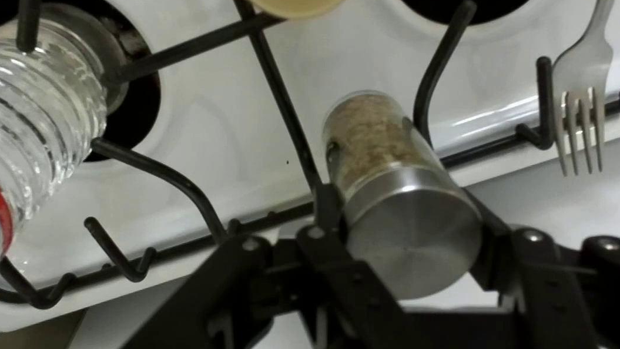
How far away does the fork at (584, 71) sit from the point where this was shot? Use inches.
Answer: Close to 7.9 inches.
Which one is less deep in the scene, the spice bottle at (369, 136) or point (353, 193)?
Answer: Point (353, 193) is closer to the camera.
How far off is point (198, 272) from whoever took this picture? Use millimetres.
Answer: About 106 millimetres from the camera.
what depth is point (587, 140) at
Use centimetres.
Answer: Point (587, 140) sits about 21.1 centimetres away.
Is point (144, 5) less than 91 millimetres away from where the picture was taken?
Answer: no
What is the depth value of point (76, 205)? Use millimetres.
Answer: Point (76, 205) sits about 270 millimetres away.
